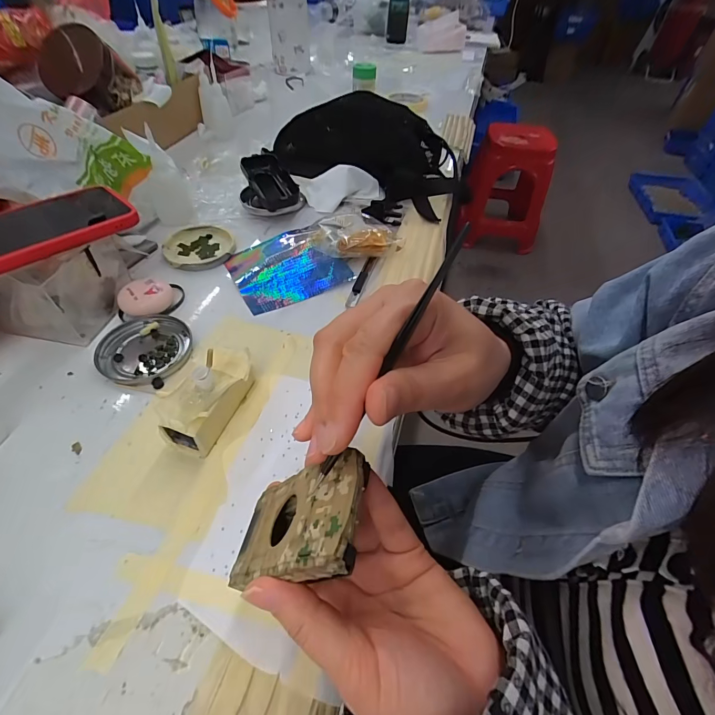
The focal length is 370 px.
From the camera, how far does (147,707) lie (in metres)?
0.189

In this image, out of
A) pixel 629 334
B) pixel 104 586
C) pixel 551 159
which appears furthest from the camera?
pixel 551 159

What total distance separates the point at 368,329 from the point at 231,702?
0.665 ft

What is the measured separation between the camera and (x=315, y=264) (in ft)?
1.403

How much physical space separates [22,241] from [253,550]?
476 mm

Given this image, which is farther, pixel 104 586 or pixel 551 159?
pixel 551 159

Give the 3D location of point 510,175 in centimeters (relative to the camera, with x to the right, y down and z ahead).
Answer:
(76.1, -90.6, 183.9)

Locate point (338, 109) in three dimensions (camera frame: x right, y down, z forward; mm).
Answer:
(-31, -396, 589)

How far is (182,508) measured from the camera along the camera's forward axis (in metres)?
0.252

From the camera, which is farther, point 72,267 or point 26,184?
point 26,184

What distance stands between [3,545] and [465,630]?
11.05 inches

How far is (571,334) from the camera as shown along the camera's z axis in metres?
0.329

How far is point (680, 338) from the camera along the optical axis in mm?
206

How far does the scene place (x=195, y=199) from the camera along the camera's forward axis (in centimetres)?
53.1

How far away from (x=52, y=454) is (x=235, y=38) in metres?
1.528

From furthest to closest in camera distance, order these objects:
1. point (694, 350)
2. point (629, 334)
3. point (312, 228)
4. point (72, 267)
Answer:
1. point (312, 228)
2. point (72, 267)
3. point (629, 334)
4. point (694, 350)

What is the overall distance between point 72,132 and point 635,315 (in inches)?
21.26

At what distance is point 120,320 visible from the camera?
14.11 inches

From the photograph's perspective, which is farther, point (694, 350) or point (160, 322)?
point (160, 322)

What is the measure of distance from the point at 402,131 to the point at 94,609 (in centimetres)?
62.8

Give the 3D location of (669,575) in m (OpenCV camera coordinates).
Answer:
(0.146, 0.102, 0.172)

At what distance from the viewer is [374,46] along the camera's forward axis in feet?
5.010

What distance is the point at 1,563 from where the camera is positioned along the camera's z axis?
0.227m
